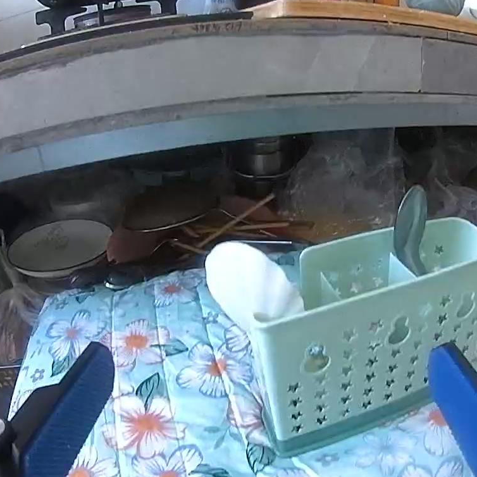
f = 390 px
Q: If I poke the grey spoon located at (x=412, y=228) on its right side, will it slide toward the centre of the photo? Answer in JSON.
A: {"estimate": "yes"}
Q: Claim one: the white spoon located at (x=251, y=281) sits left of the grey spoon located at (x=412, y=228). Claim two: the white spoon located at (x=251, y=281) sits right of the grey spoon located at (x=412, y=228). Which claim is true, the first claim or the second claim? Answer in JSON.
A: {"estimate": "the first claim"}
